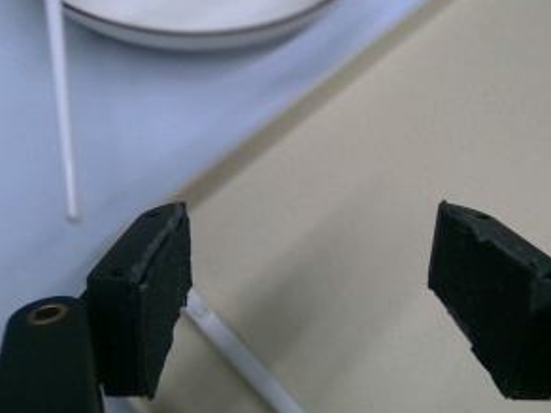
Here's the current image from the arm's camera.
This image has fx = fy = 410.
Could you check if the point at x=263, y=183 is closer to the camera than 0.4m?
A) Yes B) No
A)
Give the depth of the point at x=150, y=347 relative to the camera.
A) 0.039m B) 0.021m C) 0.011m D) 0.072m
D)
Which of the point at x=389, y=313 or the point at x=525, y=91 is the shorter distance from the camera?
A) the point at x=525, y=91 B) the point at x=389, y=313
B)
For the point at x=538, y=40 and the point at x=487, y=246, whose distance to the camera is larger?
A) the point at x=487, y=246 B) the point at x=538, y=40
B)
